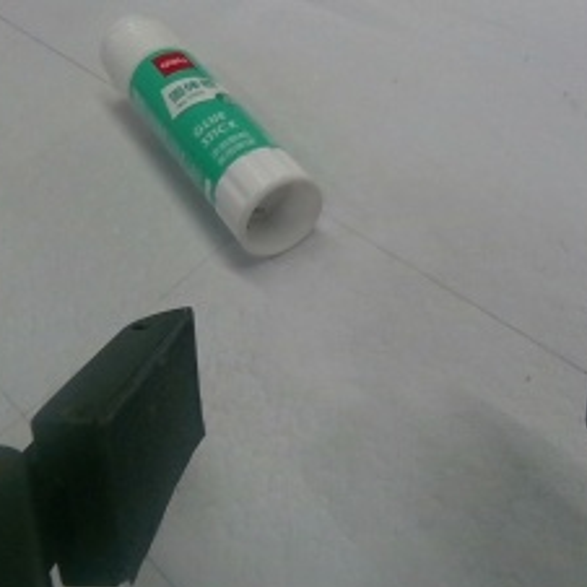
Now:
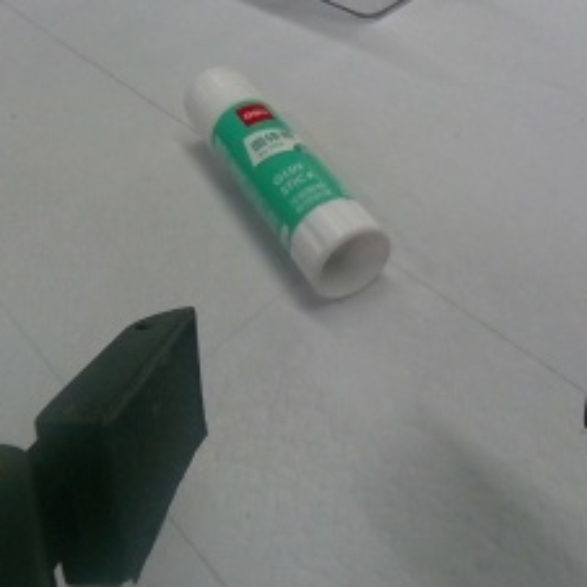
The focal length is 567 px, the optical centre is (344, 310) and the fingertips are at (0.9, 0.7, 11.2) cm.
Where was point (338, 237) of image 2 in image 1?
[262, 187]
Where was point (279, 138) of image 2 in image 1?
[199, 87]
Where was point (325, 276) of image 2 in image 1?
[255, 232]
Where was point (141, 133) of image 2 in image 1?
[58, 92]
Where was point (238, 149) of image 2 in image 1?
[156, 101]
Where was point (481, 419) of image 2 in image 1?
[422, 372]
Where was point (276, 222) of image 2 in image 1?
[199, 176]
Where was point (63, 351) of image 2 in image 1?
out of view
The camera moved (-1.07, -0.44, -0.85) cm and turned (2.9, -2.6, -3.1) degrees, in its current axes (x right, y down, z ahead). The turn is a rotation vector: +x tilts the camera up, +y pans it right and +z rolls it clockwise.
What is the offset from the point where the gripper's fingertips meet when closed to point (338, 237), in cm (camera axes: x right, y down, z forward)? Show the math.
In image 1: (262, 187)
Lens distortion: small
Without the rotation = (262, 187) rotated by (-2.9, 2.6, 3.1) degrees = (295, 214)
Shift in x = 295 - 338 = -43 px
Pixels from centre = 295 - 344 = -49 px
Depth = (focal length * move right - pixels from centre * move ahead) / shift = (567 * (-1.07) - (-49) * (-0.85)) / (-43) = (-606.69 - 41.65) / (-43) = -648.34 / (-43) = 15.1 cm
Right of the camera = (x - centre x) * depth / focal length = (338 - 344) * 15.1 / 567 = -0.2 cm
Down from the camera = (y - centre y) * depth / focal length = (237 - 310) * 15.1 / 567 = -1.9 cm
Offset = (right, down, depth) - fingertips = (-0.2, -1.9, 15.1) - (0.9, 0.7, 11.2) = (-1.1, -2.6, 3.9) cm
Between the fingers? no
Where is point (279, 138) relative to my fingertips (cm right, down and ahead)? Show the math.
In image 1: (199, 87)
Lens distortion: small
Without the rotation = (199, 87) rotated by (-2.9, 2.6, 3.1) degrees = (240, 115)
Shift in x = 240 - 279 = -39 px
Pixels from centre = 240 - 344 = -104 px
Depth = (focal length * move right - pixels from centre * move ahead) / shift = (567 * (-1.07) - (-104) * (-0.85)) / (-39) = (-606.69 - 88.4) / (-39) = -695.09 / (-39) = 17.8 cm
Right of the camera = (x - centre x) * depth / focal length = (279 - 344) * 17.8 / 567 = -2.0 cm
Down from the camera = (y - centre y) * depth / focal length = (138 - 310) * 17.8 / 567 = -5.4 cm
Offset = (right, down, depth) - fingertips = (-2.0, -5.4, 17.8) - (0.9, 0.7, 11.2) = (-2.9, -6.1, 6.6) cm
Between the fingers? no
